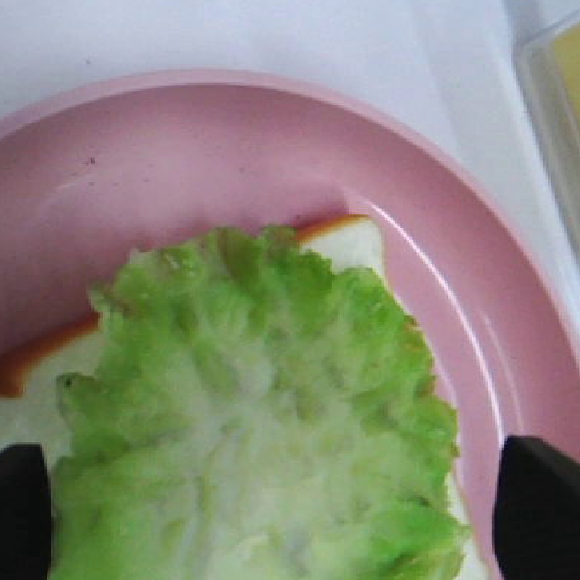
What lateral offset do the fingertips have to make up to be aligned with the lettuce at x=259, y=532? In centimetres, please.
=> Left by 0.2 centimetres
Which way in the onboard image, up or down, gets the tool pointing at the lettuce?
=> Down
